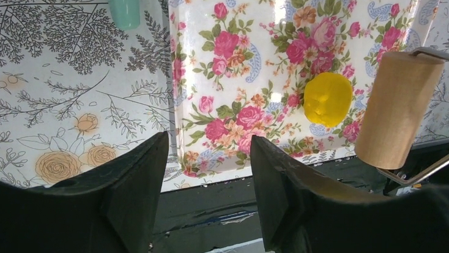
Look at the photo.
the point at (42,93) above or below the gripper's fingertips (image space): above
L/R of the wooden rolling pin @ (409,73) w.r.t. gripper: right
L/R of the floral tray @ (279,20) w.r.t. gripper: right
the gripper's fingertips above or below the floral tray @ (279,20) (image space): below
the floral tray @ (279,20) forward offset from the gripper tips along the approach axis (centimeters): 14.7
